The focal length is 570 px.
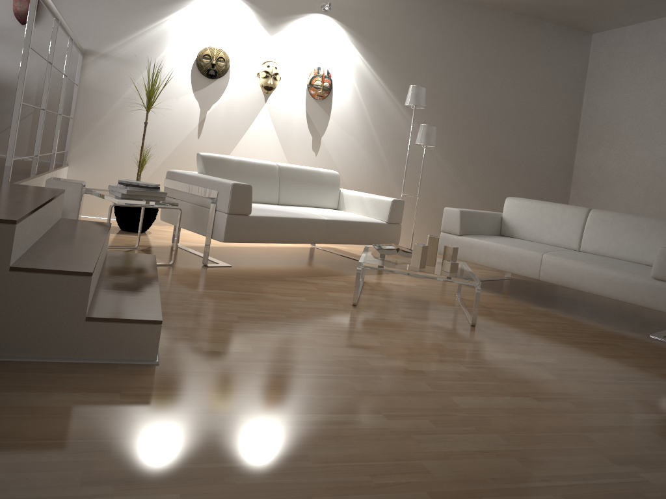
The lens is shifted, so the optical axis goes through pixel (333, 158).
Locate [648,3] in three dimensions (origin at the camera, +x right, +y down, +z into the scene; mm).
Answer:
(3094, -1519, 5580)

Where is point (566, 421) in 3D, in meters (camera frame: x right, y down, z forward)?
(0.82, 0.93, 2.01)

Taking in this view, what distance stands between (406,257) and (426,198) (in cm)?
255

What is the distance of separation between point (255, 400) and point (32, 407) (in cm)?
63

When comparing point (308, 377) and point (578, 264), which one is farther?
point (578, 264)

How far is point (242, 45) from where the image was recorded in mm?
5535

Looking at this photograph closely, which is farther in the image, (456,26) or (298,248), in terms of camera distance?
(456,26)

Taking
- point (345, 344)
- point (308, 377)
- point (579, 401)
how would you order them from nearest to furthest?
point (308, 377)
point (579, 401)
point (345, 344)

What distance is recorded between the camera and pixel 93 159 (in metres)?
5.15

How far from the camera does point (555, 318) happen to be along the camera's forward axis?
373 cm

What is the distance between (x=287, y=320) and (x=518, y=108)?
4663 millimetres

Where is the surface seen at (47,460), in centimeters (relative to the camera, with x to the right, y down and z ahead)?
(-66, 70, 132)

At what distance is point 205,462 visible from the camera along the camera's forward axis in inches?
55.5

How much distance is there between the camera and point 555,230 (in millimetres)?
4585

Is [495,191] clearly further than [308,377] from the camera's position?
Yes

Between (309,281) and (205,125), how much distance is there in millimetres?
2289

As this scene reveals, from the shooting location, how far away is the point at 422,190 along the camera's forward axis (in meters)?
6.20

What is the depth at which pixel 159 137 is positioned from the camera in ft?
17.5

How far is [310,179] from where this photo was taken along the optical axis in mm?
4962

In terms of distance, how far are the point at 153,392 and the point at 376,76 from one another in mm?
4623

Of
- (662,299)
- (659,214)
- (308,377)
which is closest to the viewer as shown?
(308,377)

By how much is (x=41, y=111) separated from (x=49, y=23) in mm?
1763

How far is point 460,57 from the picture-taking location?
20.7 ft
